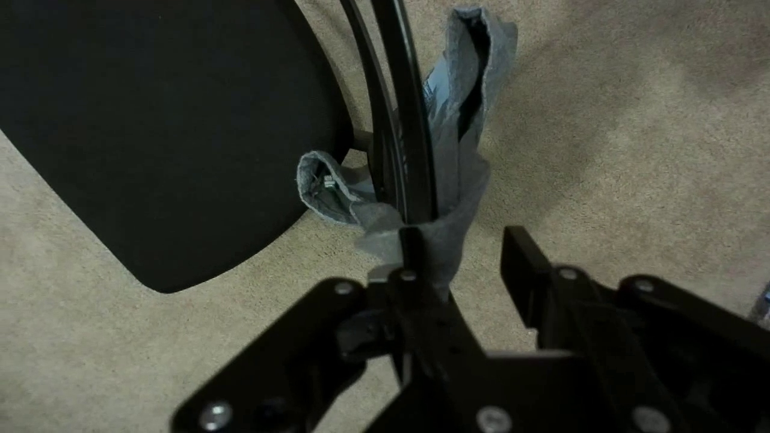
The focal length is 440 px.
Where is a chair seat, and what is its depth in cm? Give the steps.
Location: (172, 101)
Opposite edges: (15, 146), (350, 146)
Size in the image = 350 − 15 = 335 px
Real size ≈ 45.0 cm
Depth = focal length × real size ÷ size in the image = 440 × 45.0 ÷ 335 = 59.1 cm
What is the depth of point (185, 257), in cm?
65.6
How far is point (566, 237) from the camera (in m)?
1.120
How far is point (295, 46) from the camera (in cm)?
53.4
